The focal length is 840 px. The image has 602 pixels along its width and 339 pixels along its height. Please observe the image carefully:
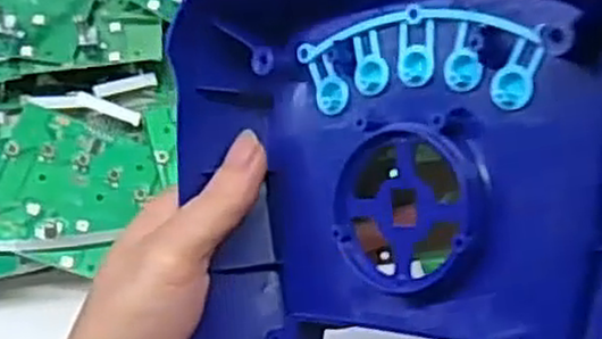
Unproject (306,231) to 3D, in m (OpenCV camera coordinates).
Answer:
(0.002, 0.023, 0.313)

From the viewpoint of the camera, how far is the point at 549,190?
9.66 inches

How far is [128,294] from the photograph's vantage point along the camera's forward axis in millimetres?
282

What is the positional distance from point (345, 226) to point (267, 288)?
0.050 metres

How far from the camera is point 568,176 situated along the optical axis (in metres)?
0.241

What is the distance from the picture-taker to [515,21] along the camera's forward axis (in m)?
0.255

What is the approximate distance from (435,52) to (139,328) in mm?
133

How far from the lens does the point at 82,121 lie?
0.473m

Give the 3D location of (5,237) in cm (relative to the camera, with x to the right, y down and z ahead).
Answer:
(-14.8, 3.5, 44.2)

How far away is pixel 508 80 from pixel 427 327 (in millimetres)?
85

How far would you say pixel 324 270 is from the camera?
1.005ft

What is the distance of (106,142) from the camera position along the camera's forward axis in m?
0.473

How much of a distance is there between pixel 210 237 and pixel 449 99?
9.4 centimetres

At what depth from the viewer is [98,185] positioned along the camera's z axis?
1.522ft

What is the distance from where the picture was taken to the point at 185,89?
0.315 metres

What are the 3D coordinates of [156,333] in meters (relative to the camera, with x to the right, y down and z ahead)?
(-0.048, 0.055, 0.286)
